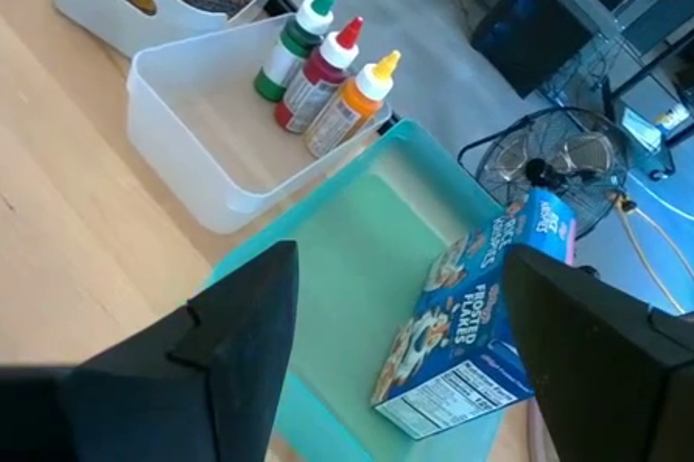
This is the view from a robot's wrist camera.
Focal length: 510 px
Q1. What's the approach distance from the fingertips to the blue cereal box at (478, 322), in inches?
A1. 5.9 inches

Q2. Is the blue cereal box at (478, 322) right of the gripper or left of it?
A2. right

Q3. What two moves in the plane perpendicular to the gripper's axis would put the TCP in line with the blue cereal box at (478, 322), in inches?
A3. 2.3 inches right, 5.0 inches down

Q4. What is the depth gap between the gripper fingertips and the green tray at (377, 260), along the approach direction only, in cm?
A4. 27.6 centimeters

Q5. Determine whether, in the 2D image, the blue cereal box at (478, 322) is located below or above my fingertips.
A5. below

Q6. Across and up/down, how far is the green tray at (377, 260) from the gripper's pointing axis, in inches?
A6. 0.2 inches right, 6.2 inches down

